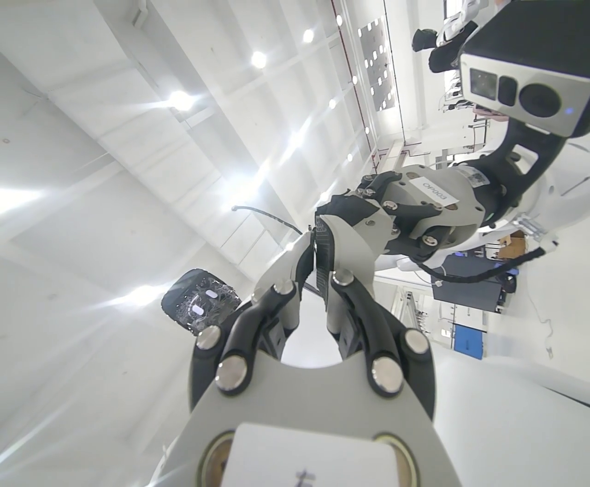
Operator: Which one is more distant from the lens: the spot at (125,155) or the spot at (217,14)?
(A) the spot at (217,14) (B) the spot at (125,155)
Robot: A
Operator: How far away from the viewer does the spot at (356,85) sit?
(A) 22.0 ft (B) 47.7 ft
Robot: A
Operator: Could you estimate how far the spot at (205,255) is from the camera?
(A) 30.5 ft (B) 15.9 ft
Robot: B
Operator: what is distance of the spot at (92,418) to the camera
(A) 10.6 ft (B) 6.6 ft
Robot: A
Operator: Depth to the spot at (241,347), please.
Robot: 0.2 ft
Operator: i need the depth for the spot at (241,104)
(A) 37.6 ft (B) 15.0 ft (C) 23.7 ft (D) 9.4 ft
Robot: B
